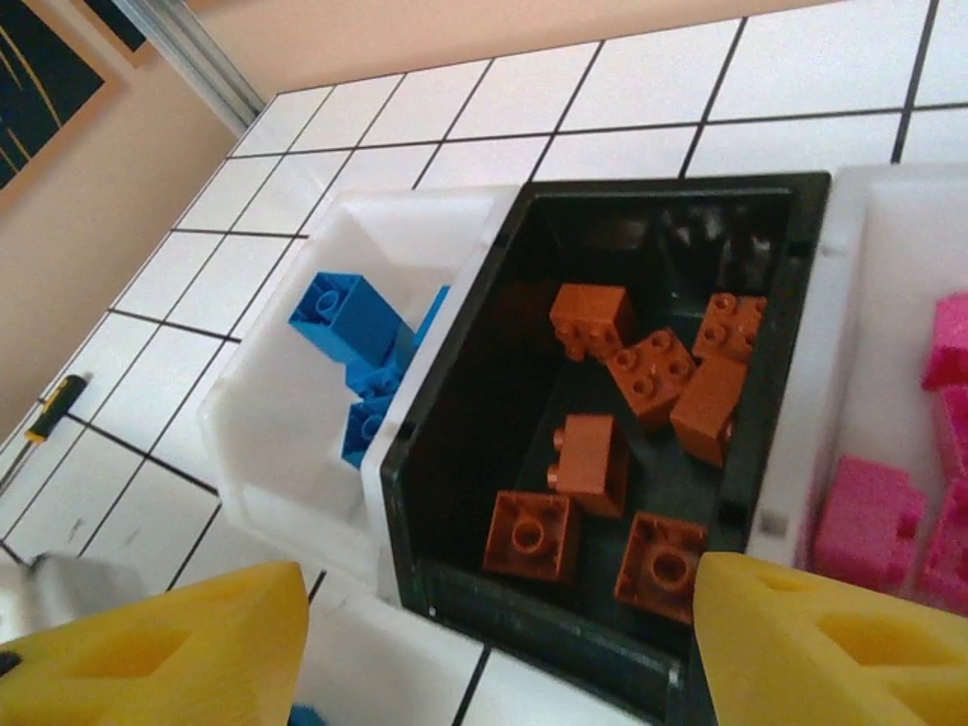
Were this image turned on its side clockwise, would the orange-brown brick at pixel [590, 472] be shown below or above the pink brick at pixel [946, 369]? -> above
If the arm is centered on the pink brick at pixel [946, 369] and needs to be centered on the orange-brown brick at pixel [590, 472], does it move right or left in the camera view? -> left
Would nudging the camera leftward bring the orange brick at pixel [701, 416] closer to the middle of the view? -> no
